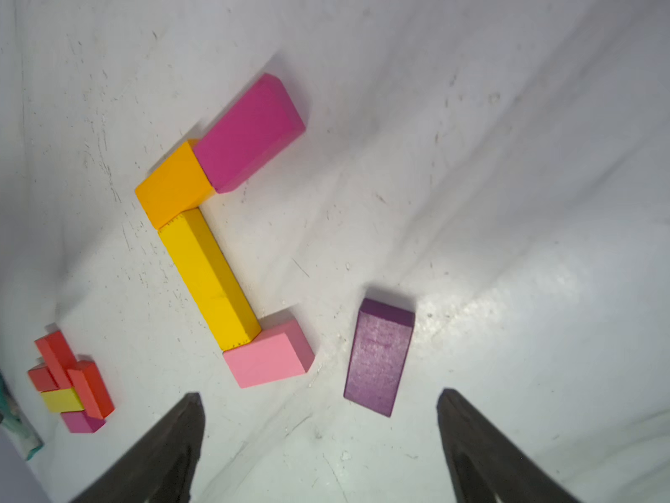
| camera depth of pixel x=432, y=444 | 18cm |
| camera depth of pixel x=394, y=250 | 15cm |
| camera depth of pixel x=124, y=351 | 27cm |
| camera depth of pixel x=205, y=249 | 18cm |
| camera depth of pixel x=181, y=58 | 16cm |
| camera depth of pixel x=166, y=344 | 24cm |
